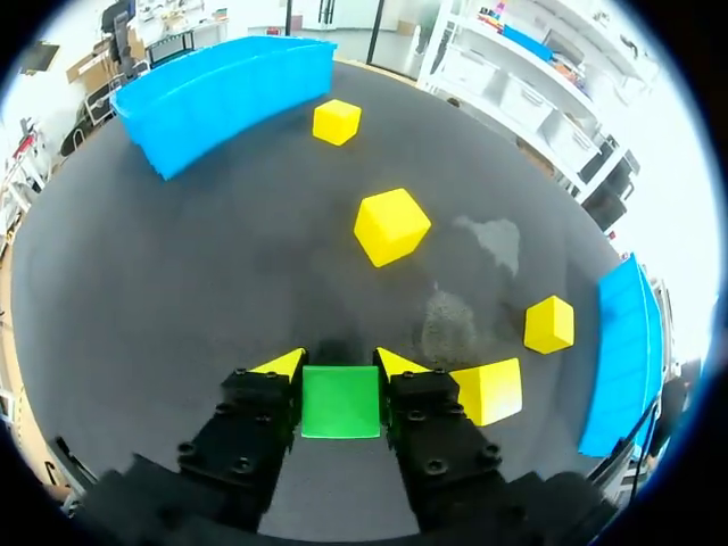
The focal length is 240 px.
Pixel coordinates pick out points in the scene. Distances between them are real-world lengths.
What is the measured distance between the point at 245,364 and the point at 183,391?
0.04 meters

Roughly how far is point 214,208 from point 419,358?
15.6 cm

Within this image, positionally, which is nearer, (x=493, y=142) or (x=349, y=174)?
(x=349, y=174)

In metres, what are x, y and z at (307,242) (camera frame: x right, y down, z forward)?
(-0.025, -0.013, 0.138)

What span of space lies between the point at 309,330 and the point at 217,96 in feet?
0.62

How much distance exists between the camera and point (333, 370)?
0.09 m

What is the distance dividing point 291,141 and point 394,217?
0.13 m

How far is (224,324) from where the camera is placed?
0.358 feet

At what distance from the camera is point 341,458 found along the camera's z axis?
0.09 meters

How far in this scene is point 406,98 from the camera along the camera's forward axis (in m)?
0.27

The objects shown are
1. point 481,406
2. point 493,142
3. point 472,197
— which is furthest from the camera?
point 493,142

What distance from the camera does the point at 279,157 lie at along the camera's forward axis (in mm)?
171

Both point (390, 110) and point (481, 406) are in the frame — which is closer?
point (481, 406)

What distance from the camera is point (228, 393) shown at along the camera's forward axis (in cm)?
6.4

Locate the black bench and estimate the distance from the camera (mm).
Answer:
(171, 284), 112 mm

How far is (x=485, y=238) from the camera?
16.2cm

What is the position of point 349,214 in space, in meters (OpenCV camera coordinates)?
(0.000, -0.033, 0.152)

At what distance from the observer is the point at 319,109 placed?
0.553ft
